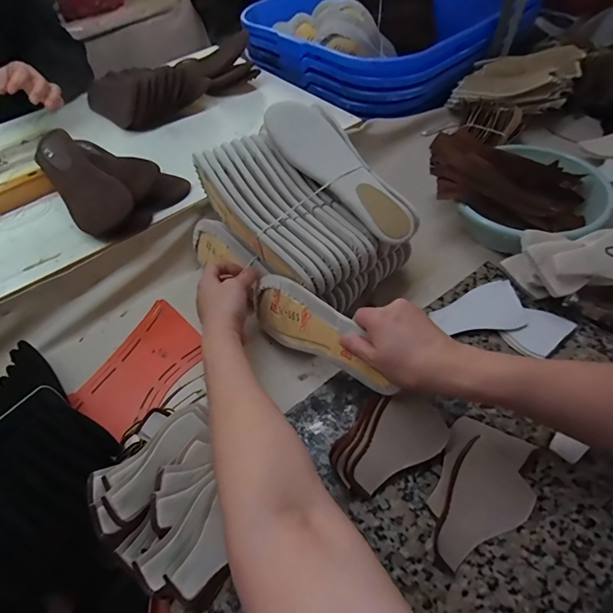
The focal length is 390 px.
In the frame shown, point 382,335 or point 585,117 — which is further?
point 585,117

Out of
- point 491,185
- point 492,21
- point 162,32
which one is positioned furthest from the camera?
point 162,32

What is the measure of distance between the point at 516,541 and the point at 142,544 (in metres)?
0.338

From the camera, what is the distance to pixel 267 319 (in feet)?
1.670

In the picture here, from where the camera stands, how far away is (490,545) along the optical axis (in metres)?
0.355

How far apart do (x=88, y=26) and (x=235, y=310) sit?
147.2cm

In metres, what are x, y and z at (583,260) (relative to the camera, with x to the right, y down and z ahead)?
(0.319, -0.053, 0.454)

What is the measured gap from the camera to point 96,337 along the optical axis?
57.0 centimetres

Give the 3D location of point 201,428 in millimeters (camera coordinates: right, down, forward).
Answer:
(-107, 124, 403)

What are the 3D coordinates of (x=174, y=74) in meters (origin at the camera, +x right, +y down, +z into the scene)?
(-0.224, -0.393, 0.669)

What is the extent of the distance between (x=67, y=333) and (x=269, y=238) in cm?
32.5

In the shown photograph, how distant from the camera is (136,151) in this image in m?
0.662

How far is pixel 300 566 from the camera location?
0.219 meters

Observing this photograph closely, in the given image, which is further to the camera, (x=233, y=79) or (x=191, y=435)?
(x=233, y=79)

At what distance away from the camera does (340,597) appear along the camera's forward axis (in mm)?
200

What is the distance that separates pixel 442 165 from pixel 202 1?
137.9cm

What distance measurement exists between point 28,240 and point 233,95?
18.03 inches

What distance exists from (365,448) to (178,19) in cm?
160.8

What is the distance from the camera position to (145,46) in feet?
4.615

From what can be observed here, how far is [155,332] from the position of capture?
54.8 cm

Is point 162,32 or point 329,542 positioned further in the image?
point 162,32

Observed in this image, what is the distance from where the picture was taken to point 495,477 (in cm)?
38.8

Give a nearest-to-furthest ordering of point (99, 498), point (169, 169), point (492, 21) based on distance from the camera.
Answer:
point (99, 498) < point (169, 169) < point (492, 21)
